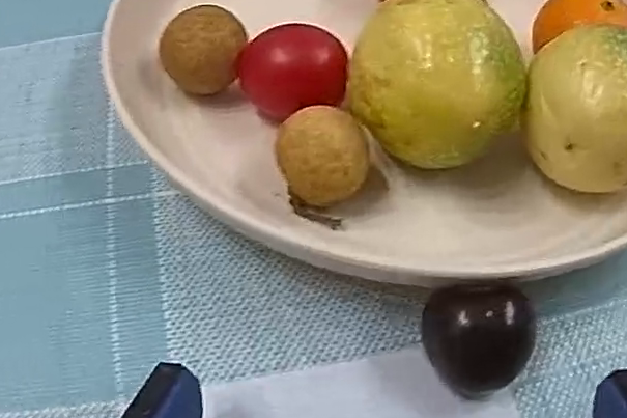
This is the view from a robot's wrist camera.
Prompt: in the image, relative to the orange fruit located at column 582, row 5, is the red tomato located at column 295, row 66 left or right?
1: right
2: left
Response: 2

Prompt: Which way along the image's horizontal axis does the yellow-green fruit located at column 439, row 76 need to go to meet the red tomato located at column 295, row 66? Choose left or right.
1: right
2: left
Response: 2

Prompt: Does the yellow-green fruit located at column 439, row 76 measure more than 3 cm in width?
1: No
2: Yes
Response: 2

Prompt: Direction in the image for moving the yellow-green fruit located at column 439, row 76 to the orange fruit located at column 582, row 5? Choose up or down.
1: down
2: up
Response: 2

